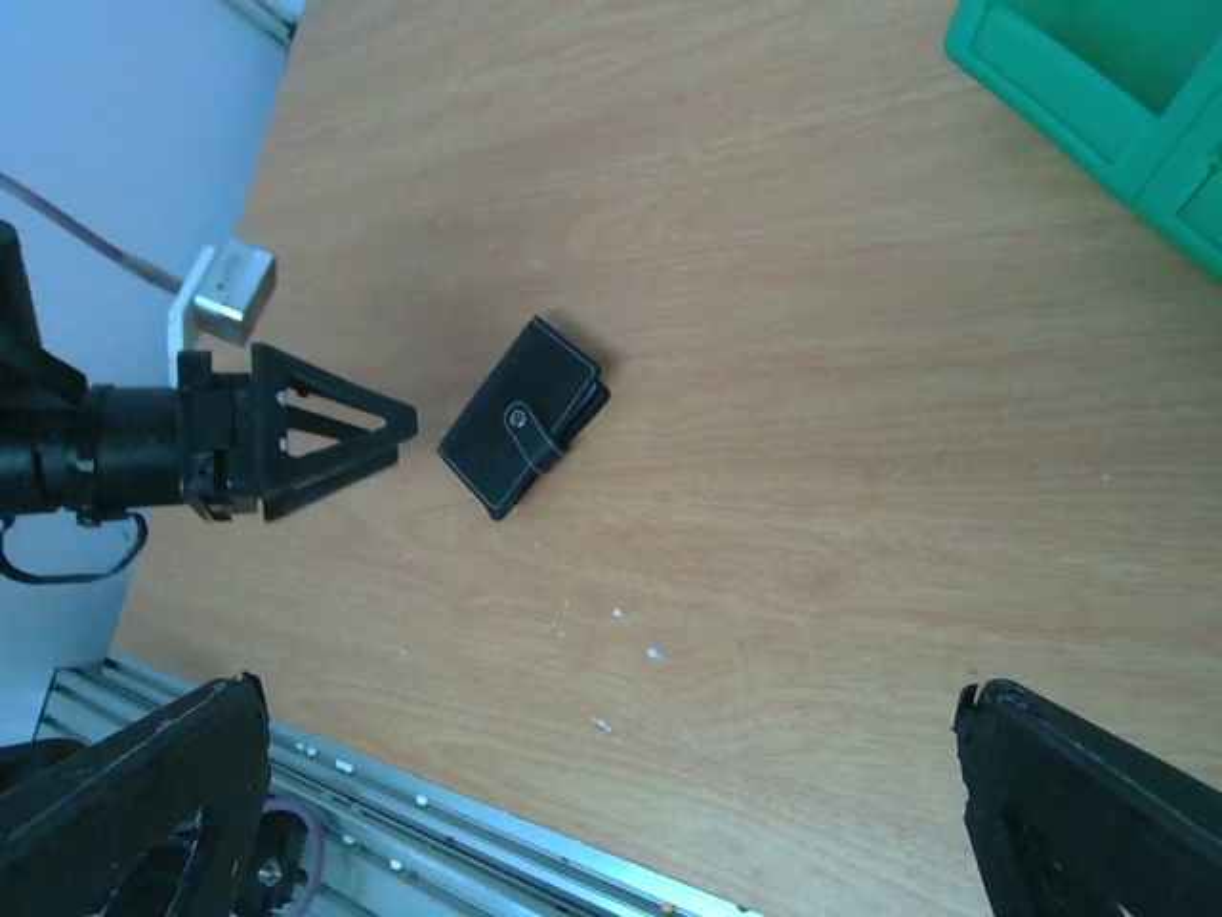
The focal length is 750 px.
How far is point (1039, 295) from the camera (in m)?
0.31
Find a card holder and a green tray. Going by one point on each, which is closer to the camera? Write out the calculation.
Card holder: pixel (541, 396), depth: about 42.9 cm
Green tray: pixel (1114, 123), depth: about 26.9 cm
Comparison: 26.9 < 42.9
Answer: green tray
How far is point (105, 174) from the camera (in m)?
0.72
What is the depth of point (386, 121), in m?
0.65
